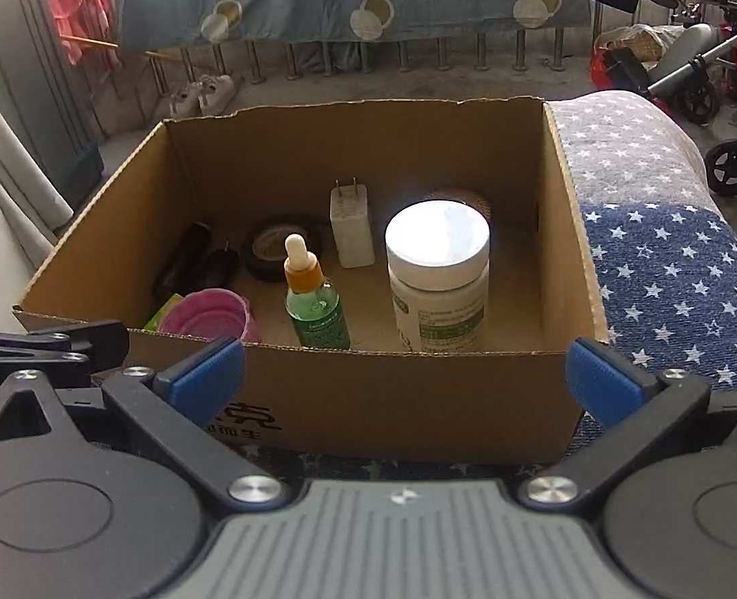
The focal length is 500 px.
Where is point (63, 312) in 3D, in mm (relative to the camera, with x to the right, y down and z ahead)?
(-209, 16, 302)

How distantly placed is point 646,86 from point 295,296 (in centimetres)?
113.6

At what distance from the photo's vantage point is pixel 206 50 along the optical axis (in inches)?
74.68

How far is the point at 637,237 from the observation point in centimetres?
38.0

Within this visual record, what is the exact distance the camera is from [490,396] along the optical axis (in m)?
0.212

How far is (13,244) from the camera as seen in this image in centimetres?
111.8

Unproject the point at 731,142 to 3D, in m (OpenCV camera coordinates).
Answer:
(0.954, -0.382, 1.032)

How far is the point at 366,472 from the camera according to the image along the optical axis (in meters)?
0.288

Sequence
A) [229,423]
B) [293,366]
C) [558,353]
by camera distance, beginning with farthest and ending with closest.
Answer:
[229,423] → [293,366] → [558,353]

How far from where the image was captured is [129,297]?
382 mm

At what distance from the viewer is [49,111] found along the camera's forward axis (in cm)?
127.4

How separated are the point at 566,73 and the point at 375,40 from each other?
767mm

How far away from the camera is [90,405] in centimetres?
8.0

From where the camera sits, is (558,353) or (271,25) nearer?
(558,353)

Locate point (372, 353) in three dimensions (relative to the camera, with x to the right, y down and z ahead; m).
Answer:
(0.001, 0.021, 0.201)

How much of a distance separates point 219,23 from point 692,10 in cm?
174.7

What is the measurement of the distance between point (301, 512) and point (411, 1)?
191.9cm

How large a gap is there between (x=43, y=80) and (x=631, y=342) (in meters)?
1.641

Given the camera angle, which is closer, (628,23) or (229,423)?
(229,423)

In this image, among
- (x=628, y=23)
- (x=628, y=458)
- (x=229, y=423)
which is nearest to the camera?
(x=628, y=458)

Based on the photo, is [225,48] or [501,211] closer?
[501,211]

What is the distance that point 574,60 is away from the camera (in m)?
1.745

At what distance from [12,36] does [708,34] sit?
1885 mm
